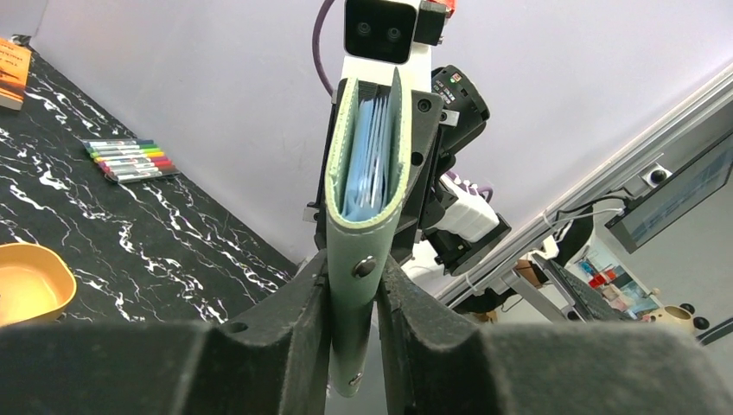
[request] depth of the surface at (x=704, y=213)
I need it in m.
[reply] It's 2.770 m away.
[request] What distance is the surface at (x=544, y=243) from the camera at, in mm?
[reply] Roughly 754 mm.
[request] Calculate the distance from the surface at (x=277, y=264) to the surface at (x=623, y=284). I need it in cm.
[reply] Approximately 315.7 cm.
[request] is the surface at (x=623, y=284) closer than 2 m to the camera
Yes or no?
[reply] no
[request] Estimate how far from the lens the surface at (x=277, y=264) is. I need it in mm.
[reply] Somewhere near 814 mm.
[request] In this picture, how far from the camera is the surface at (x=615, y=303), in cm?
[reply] Close to 280.2 cm.
